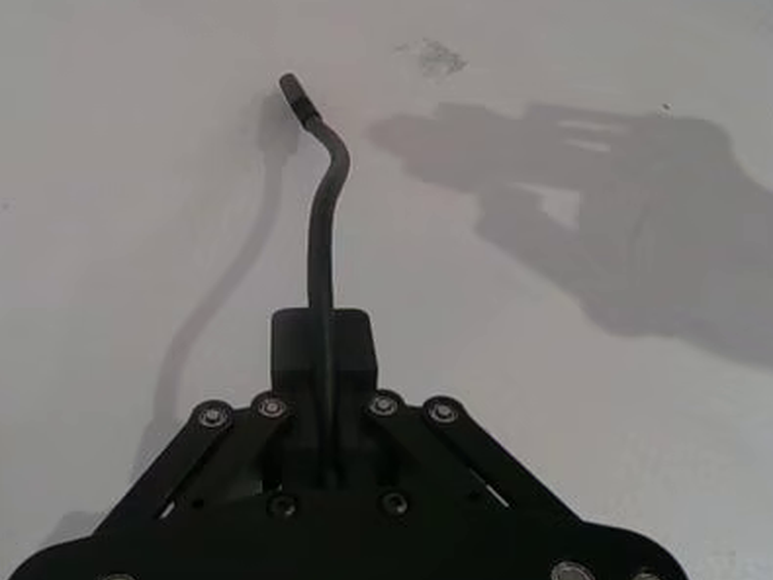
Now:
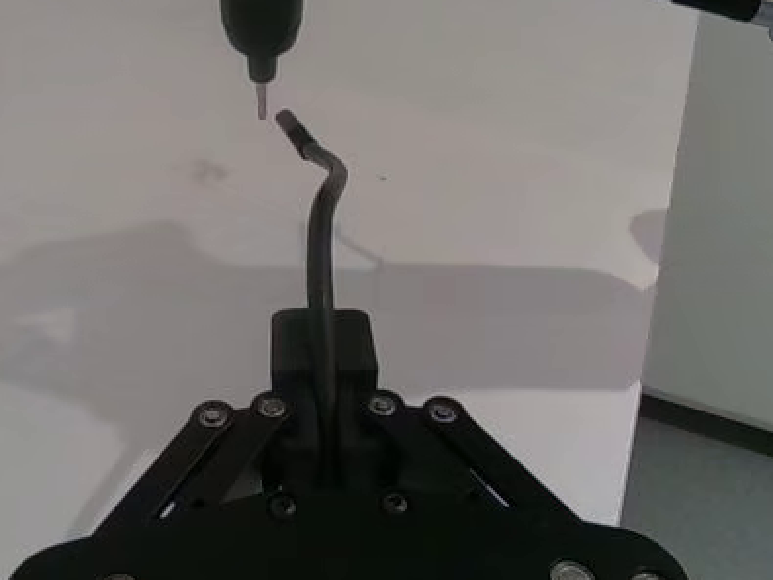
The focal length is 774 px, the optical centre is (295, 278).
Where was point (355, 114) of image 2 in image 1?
[648, 6]
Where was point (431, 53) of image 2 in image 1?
out of view
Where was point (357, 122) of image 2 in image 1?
[650, 16]
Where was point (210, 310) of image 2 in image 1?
[420, 224]
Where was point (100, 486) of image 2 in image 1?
hidden
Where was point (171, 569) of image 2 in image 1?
on the gripper
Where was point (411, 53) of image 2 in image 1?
out of view
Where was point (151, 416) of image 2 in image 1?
hidden
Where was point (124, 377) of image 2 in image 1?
[300, 286]
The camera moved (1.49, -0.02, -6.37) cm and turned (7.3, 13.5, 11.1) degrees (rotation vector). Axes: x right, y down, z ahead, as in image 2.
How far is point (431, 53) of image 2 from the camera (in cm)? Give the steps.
In image 1: out of view, so can't triangulate
Estimated depth ~ 47.3 cm
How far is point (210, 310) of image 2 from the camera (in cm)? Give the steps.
In image 1: (420, 224)
Lens distortion: small
With the camera's turn undone = (420, 224) rotated by (-7.3, -13.5, -11.1) degrees = (234, 317)
Disparity in x = 234 - 210 = 24 px
Pixels from centre = 234 - 295 = -61 px
Depth = (focal length * move right - pixels from centre * move ahead) / disparity = (774 * 1.49 - (-61) * (-6.37)) / 24 = (1153.26 - 388.57) / 24 = 764.69 / 24 = 31.9 cm
